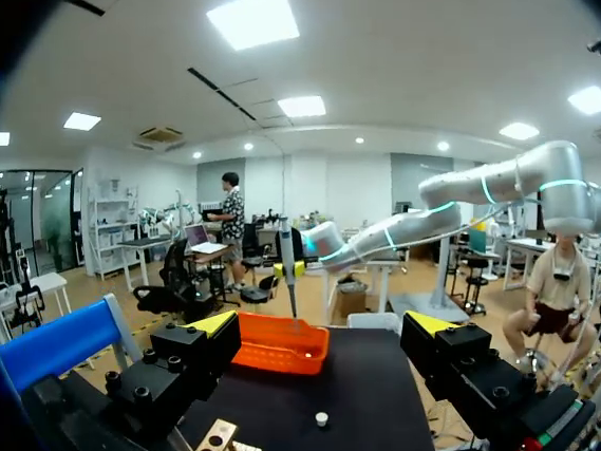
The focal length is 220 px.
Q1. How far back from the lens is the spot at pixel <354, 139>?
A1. ~416.3 cm.

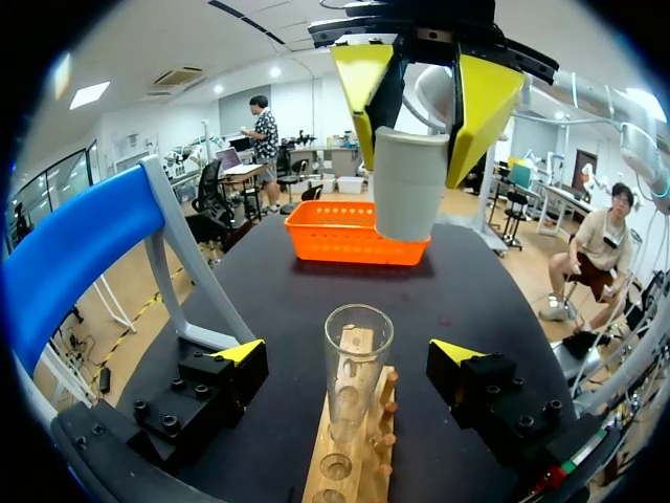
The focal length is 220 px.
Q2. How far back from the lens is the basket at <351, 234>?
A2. ~41.7 cm.

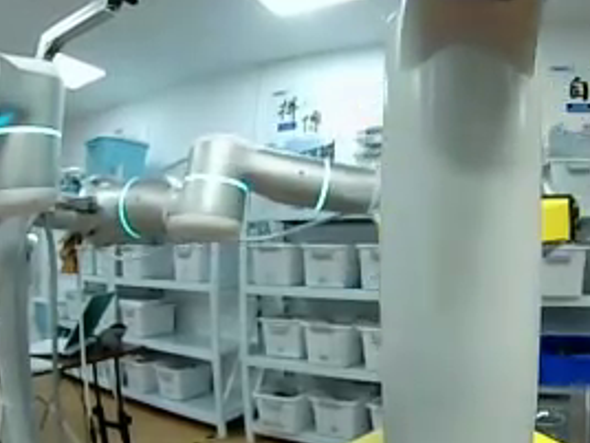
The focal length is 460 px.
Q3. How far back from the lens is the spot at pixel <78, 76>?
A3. ~384.5 cm.

